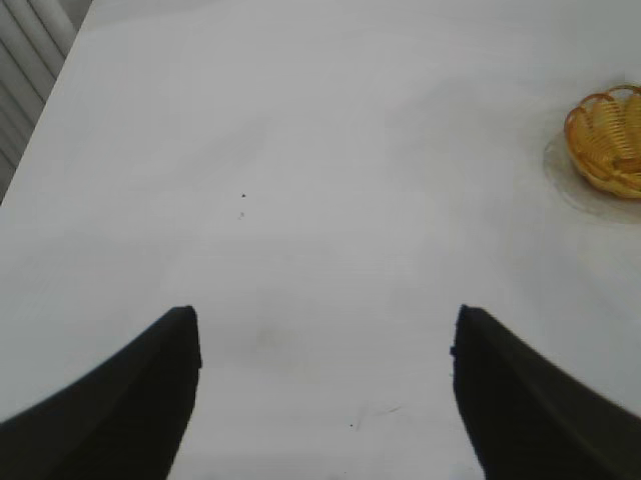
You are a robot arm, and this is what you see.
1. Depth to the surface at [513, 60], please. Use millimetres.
535 mm
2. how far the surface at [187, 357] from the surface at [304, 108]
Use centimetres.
41.6 cm
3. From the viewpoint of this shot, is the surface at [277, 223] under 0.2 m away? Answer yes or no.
no
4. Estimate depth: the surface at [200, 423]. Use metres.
0.330 m
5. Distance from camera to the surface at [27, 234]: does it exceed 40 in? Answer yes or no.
no
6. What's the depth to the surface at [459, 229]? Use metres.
0.410 m
